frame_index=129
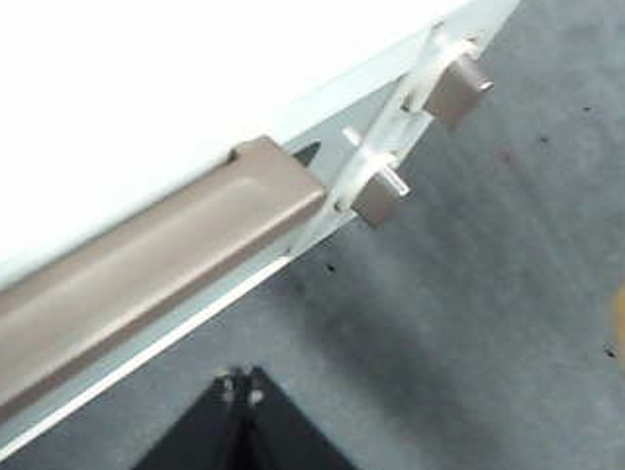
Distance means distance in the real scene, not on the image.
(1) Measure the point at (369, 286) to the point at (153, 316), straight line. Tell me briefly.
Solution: Estimated: 26.8 centimeters.
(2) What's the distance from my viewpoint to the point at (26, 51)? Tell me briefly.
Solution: Close to 22.9 centimeters.
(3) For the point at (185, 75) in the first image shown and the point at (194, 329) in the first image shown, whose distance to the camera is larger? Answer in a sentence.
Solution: The more distant is the point at (194, 329) in the first image shown.
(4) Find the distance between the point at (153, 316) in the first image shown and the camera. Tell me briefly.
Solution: Approximately 21.9 centimeters.
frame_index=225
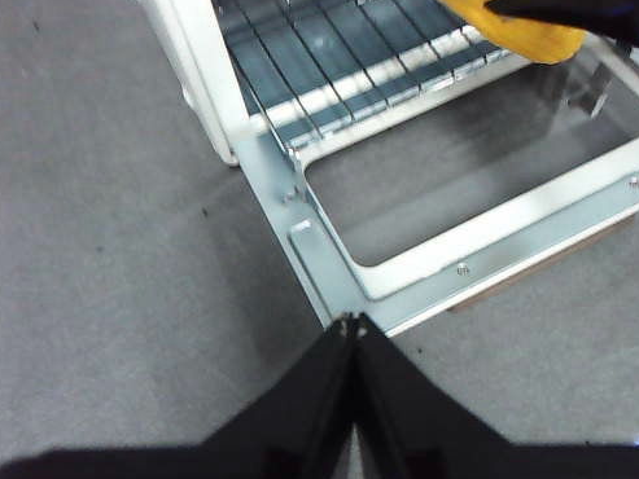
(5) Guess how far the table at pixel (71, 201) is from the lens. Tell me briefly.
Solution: Its depth is about 42.8 centimeters.
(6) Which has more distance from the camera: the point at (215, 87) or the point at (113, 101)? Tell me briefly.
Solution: The point at (113, 101) sits farther back.
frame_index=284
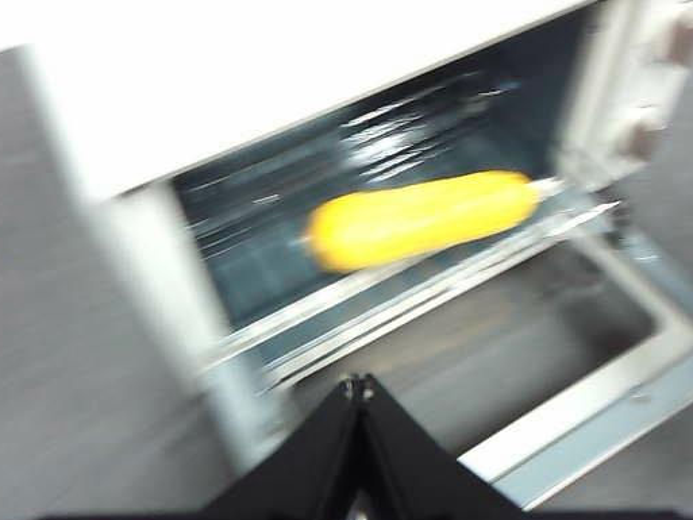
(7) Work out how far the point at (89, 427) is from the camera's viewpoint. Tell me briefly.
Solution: Estimated at 40.0 centimeters.
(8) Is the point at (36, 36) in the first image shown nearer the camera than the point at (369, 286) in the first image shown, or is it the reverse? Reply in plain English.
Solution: The point at (36, 36) in the first image shown, by the look of it.
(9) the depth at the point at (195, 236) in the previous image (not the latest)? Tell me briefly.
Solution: It's roughly 40.4 centimeters from the lens.
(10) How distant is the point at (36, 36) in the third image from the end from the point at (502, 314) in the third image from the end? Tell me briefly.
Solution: Somewhere around 33.4 centimeters.
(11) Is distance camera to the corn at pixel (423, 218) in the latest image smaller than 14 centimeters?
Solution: Nope.
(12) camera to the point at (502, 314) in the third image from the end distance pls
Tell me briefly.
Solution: 49.9 centimeters from the camera.
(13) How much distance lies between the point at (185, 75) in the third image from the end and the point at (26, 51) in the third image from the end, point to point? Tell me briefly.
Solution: Around 4.3 centimeters.
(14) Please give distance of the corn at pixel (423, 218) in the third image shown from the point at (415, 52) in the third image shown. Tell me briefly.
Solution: Approximately 10.0 centimeters.
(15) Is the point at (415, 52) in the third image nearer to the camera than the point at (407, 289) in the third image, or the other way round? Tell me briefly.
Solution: Going with the point at (415, 52) in the third image.
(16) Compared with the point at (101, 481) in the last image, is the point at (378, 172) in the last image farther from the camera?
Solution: Yep.
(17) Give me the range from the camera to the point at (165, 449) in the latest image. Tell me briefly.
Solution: It's 38.6 centimeters away.
